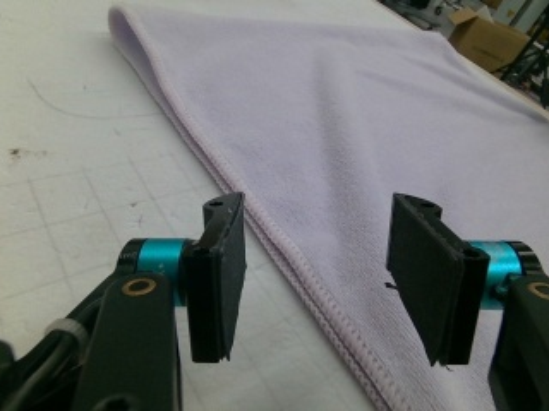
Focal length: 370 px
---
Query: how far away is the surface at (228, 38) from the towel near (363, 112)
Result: 11.1 cm
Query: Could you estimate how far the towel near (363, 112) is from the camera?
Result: 26.7 cm
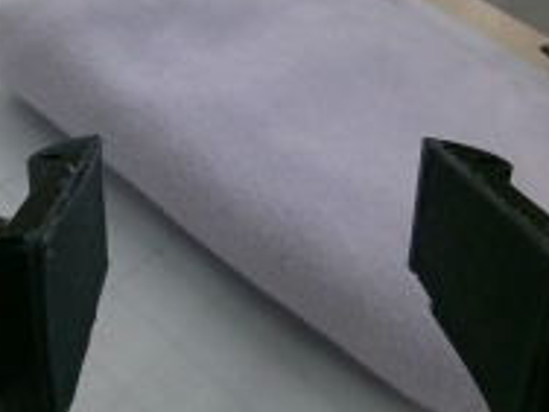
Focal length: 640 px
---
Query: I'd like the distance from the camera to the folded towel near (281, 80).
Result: 22.0 cm
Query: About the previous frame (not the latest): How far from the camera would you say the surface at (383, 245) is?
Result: 17.9 cm
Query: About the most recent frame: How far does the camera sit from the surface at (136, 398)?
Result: 16.1 cm
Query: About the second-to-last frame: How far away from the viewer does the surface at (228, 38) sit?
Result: 27.0 cm
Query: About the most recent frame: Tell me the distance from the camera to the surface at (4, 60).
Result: 19.4 cm
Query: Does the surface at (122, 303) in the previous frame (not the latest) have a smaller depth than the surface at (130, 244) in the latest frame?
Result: yes
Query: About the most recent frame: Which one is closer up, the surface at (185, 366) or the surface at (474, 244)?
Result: the surface at (474, 244)
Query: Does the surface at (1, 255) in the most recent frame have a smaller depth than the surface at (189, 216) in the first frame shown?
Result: yes
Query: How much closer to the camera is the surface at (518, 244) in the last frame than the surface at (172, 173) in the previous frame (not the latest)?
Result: 9.3 cm
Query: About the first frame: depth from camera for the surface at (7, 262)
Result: 12.1 cm
